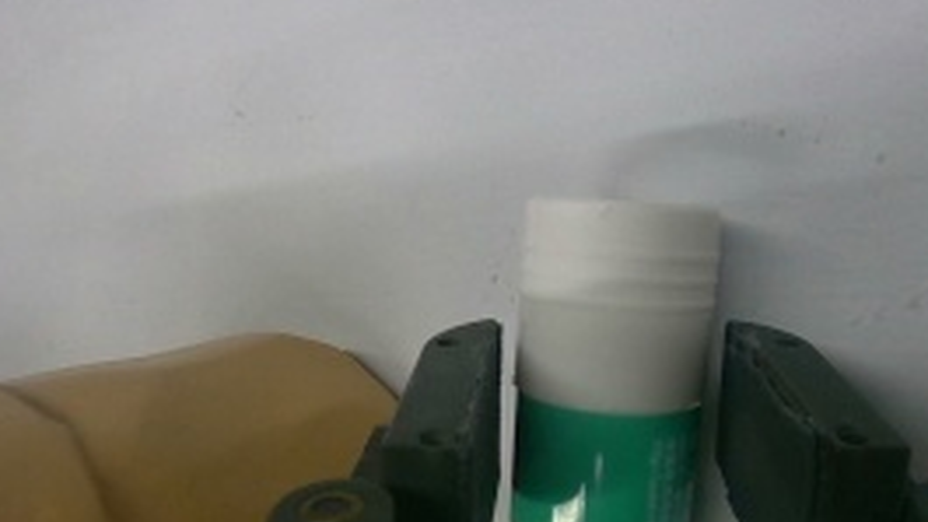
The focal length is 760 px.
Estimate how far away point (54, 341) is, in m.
0.21
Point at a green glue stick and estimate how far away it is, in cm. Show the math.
Position in the image: (621, 257)
Edges: (517, 477), (692, 488)
Span in the image = √((692 − 517)² + (488 − 477)²) = 175 px
True span ≈ 2.0 cm
Depth = focal length × true span ÷ span in the image = 760 × 2.0 ÷ 175 = 8.7 cm
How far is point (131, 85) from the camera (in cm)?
17.6
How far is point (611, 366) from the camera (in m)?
0.08
